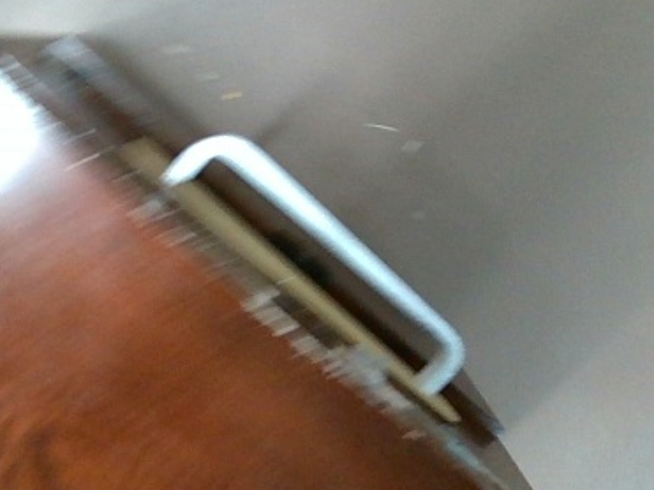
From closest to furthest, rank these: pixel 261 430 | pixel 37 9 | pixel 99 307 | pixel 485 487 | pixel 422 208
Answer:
pixel 99 307
pixel 261 430
pixel 485 487
pixel 37 9
pixel 422 208

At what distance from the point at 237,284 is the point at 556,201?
0.999 feet

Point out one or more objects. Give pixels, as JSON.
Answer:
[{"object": "handle", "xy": [332, 230]}]

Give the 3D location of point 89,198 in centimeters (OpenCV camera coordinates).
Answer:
(-8.4, -1.6, 23.5)

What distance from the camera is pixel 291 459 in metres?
0.276

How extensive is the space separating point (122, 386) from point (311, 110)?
24.5 cm

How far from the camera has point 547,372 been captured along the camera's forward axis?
52.5cm

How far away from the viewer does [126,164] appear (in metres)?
0.251

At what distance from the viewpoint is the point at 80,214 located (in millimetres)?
236

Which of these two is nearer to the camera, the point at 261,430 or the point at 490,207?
the point at 261,430

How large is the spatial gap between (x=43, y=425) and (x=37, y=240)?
2.97 inches

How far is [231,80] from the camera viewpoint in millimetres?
432

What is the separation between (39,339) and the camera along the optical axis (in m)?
0.247

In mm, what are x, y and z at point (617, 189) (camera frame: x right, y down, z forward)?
(200, -38, 490)

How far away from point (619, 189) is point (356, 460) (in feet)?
1.016

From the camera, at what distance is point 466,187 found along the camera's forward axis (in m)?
0.474

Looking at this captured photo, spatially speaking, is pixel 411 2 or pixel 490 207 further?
pixel 490 207

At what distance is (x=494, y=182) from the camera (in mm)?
476
